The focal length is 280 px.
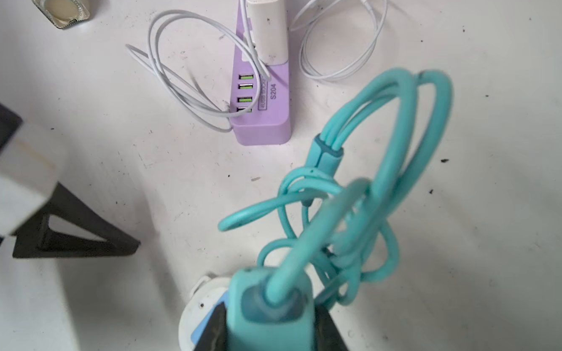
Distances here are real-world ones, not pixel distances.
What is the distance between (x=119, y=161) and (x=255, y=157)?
0.127 meters

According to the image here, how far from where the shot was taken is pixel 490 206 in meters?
0.216

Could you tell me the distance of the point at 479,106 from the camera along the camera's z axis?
24.4 cm

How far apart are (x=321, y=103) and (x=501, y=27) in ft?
0.615

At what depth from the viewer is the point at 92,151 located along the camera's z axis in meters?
0.259

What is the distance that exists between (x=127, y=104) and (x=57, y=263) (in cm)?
14.3

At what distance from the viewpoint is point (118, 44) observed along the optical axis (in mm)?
304

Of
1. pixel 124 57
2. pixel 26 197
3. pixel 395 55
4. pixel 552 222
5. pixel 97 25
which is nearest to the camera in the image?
pixel 26 197

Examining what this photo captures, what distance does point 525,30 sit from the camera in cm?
26.7

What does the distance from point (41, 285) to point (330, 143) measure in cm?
25.2

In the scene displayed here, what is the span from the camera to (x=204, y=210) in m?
0.232

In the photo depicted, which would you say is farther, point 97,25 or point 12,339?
point 97,25

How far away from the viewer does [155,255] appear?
223 millimetres

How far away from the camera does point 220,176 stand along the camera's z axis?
241mm

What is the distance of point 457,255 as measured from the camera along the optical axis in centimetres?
20.7

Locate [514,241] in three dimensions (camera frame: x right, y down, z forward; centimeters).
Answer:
(16.3, 4.2, 20.8)

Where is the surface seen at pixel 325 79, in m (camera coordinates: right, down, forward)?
(0.041, -0.084, 0.262)

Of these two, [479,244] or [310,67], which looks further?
[310,67]

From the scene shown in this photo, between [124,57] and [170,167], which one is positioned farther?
[124,57]

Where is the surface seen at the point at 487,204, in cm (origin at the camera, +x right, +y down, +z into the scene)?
(15.2, 1.9, 21.7)

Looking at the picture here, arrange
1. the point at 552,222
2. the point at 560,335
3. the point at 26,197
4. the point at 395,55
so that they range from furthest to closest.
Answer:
the point at 395,55 → the point at 552,222 → the point at 560,335 → the point at 26,197

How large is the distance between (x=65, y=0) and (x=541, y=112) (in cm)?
47.5

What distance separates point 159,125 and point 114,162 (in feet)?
0.166
